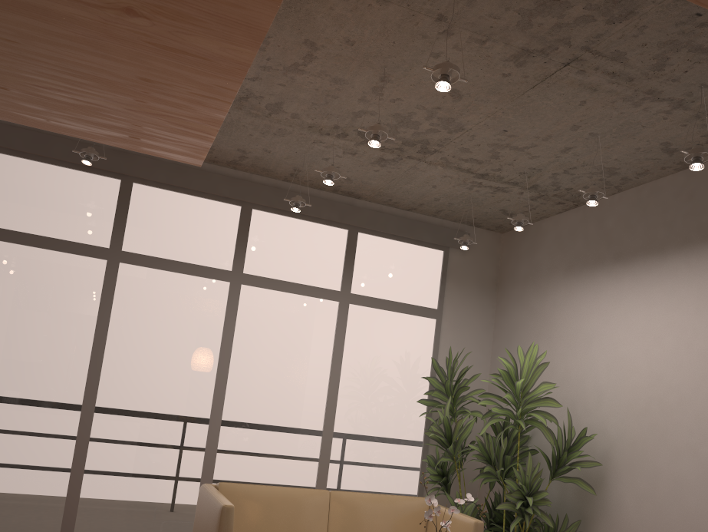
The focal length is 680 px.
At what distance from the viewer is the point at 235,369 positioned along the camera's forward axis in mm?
5842

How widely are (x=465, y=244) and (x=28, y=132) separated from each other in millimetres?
3671

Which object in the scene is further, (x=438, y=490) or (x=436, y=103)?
(x=438, y=490)

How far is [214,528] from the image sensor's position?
12.8 ft

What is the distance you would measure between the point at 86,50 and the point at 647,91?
2951mm

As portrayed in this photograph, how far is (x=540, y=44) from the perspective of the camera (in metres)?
3.57

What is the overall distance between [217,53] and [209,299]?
3631 millimetres

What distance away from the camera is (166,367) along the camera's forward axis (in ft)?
18.5

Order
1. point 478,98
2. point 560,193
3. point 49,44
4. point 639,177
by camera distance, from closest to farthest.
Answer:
point 49,44
point 478,98
point 639,177
point 560,193

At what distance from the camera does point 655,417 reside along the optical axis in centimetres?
462

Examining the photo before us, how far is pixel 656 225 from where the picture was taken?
501cm

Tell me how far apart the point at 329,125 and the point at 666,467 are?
130 inches

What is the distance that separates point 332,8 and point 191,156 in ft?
3.38

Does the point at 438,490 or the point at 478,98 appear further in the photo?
the point at 438,490

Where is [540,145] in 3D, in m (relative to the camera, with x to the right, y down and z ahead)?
(1.30, -0.83, 4.78)

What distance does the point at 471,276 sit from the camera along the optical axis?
268 inches

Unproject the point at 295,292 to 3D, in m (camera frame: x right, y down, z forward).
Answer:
(-0.53, 0.24, 6.13)

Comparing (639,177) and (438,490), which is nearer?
(639,177)

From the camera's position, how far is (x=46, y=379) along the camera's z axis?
531 cm

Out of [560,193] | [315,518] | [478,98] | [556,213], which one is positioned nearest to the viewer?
[478,98]

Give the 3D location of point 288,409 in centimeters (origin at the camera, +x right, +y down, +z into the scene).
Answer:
(-59, 128, 595)

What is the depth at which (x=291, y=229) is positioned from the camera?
20.4 feet

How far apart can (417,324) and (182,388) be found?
229 cm
